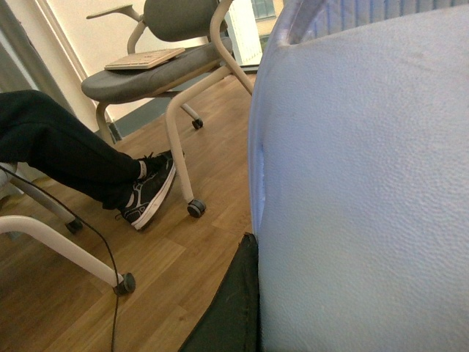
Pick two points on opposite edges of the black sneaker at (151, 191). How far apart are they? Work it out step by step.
Real span ≈ 9.9 cm
Edge pixels: (136, 181), (163, 199)
Span in the image = √((163 − 136)² + (199 − 181)²) = 32 px
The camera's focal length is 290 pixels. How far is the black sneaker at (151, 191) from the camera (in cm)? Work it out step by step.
Distance from the camera = focal length × real span / span in the image = 290 × 9.9 / 32 = 89.7 cm
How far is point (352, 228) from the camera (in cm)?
6.2
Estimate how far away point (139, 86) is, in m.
0.826
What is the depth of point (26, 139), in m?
0.696
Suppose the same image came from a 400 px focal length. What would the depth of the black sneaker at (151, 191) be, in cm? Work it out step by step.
Distance from the camera = focal length × real span / span in the image = 400 × 9.9 / 32 = 123.8 cm
